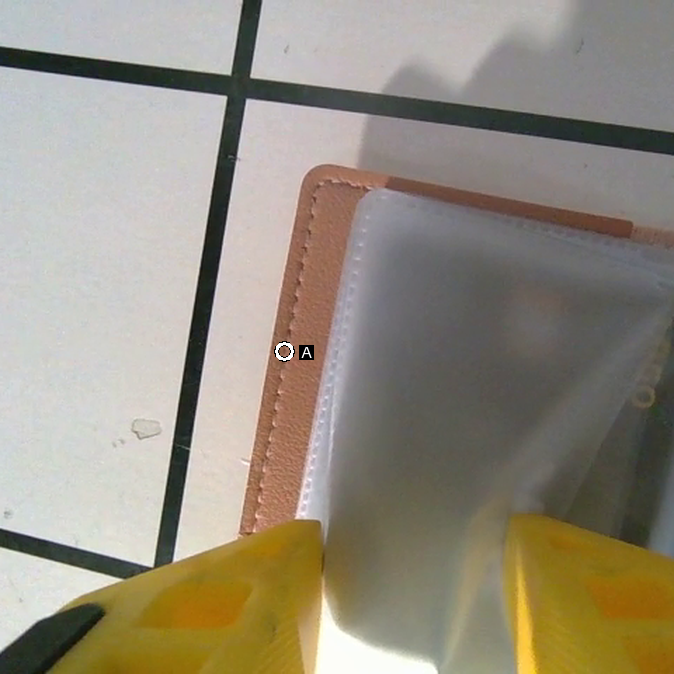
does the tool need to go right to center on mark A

No

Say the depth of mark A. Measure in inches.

4.1 inches

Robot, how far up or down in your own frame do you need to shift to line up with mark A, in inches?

0.9 inches up

